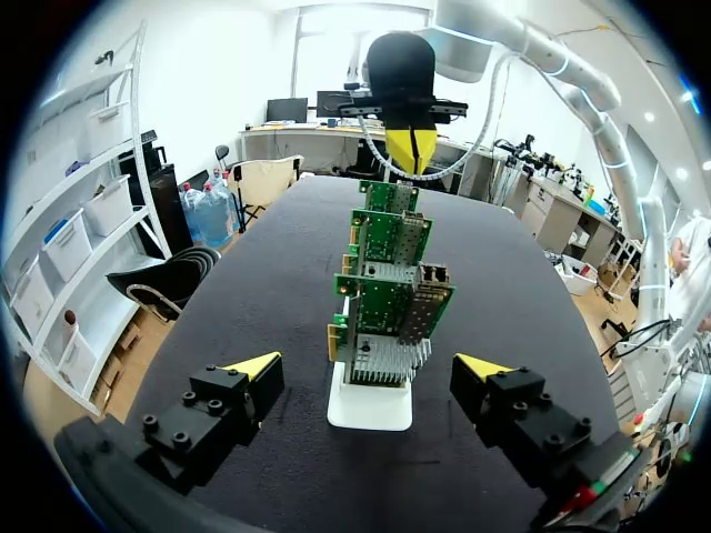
The estimated depth of the point at (202, 270) from the camera is 0.64 m.
The distance between the camera and the point at (333, 140) comes out to 2.64 m.
In the comparison between the point at (230, 218) and the point at (423, 371), the closer to the camera is the point at (423, 371).
Depth comparison of the point at (473, 302) and the point at (206, 203): the farther is the point at (206, 203).
In this image, the depth of the point at (454, 179) is roughly 2.50 m.
